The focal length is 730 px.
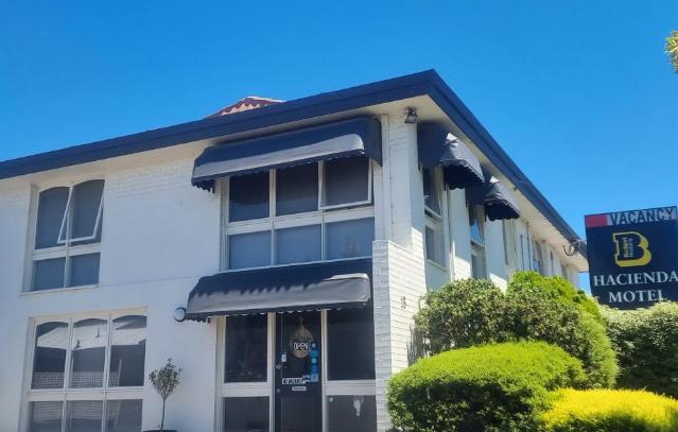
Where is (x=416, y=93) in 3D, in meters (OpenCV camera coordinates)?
(1.22, -1.93, 11.53)

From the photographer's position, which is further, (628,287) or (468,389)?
(628,287)

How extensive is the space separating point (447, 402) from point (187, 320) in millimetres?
5337

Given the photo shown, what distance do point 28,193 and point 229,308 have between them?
21.1 feet

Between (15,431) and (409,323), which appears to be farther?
(15,431)

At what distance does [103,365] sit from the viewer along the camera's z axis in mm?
13800

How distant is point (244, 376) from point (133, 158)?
4.88 m

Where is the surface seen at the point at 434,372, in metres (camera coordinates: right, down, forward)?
(1.19, 1.95, 9.28)

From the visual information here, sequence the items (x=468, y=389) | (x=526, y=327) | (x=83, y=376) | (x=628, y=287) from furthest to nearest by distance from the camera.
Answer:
(x=628, y=287)
(x=83, y=376)
(x=526, y=327)
(x=468, y=389)

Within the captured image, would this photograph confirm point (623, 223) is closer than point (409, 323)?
No

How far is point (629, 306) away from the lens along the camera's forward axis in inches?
671

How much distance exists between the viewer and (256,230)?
42.8 feet

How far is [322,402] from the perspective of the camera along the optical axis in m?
11.7

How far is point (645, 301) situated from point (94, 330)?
1203cm

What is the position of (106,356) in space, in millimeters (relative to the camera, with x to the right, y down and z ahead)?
(-4447, 2679, 13782)

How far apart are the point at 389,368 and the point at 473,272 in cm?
590

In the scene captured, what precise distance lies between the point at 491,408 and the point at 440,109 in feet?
17.5

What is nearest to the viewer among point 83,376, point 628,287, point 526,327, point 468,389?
point 468,389

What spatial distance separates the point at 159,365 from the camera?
1298 cm

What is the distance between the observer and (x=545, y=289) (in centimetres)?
1255

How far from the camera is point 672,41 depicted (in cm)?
847

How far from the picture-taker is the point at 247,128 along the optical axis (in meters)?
12.9

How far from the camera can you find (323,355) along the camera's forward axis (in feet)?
39.0
